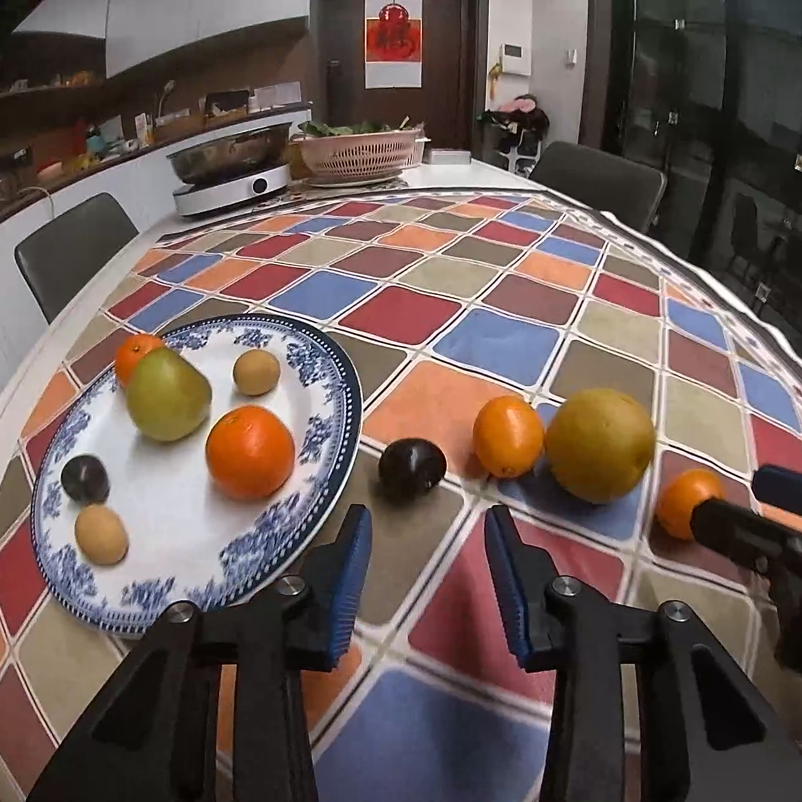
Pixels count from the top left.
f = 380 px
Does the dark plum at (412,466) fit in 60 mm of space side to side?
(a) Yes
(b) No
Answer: a
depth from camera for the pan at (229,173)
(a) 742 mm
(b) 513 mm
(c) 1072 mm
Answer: b
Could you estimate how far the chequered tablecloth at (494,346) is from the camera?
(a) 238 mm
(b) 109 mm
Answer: a
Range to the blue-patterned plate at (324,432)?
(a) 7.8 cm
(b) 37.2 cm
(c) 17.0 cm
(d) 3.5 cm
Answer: c
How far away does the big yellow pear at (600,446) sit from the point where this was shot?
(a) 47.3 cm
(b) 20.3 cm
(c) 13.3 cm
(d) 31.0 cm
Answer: c
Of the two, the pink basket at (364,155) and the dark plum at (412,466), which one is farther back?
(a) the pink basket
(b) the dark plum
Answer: a
